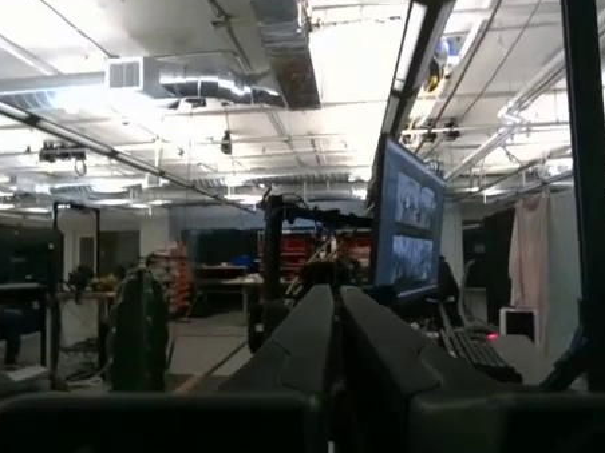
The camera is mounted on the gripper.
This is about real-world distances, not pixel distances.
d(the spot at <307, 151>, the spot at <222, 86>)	1.86 m
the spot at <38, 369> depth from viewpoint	3.58 m
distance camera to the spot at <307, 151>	5.33 m
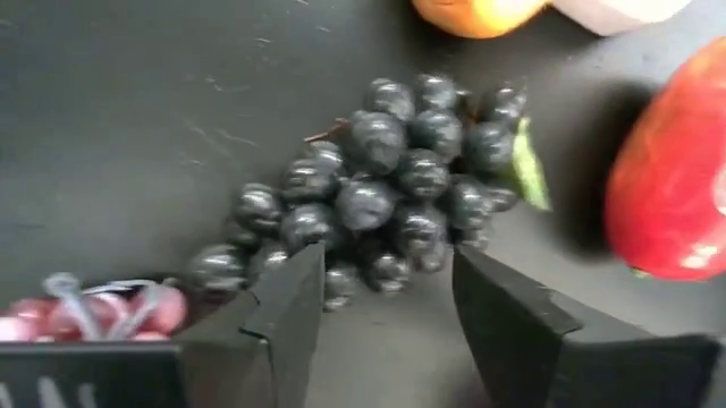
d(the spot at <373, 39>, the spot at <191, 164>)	0.10 m
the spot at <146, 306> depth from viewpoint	0.12 m
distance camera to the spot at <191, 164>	0.16 m
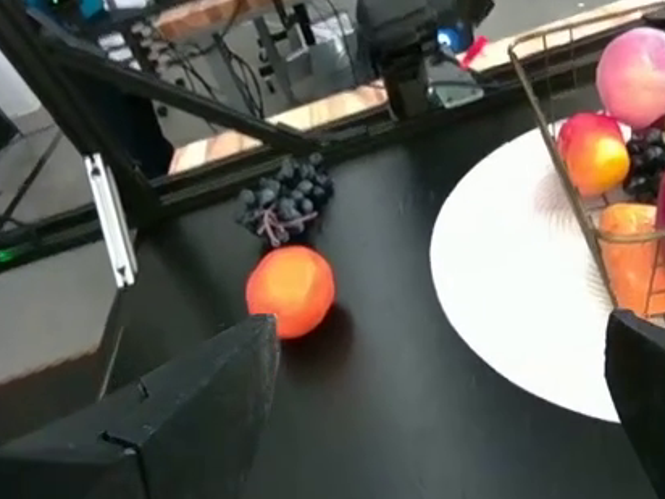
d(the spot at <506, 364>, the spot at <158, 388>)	0.32 m
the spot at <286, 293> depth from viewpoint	0.42 m
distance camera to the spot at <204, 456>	0.08 m
